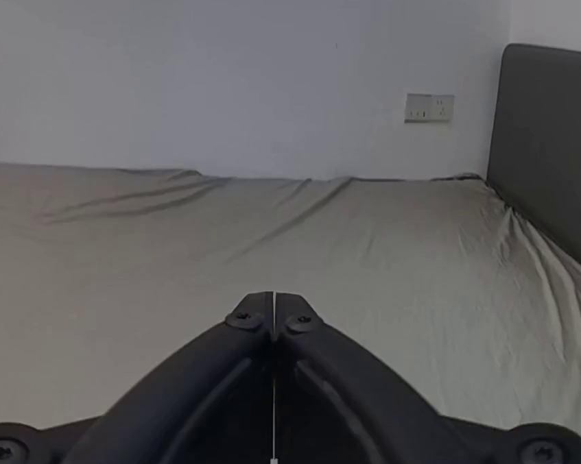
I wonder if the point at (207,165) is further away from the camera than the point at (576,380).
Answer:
yes
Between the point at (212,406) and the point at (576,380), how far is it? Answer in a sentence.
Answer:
The distance from the point at (576,380) to the point at (212,406) is 29.5 in.
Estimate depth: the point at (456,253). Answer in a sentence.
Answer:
The point at (456,253) appears at a camera distance of 36.7 in.
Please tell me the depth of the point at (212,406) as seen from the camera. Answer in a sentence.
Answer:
The distance from the camera to the point at (212,406) is 2.9 in.
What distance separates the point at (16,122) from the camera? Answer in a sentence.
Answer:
Looking through the camera, the point at (16,122) is about 48.1 in away.
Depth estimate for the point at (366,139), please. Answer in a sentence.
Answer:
The depth of the point at (366,139) is 50.7 in.
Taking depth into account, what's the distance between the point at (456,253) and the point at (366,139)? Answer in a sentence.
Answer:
The distance separating the point at (456,253) and the point at (366,139) is roughly 21.3 in.
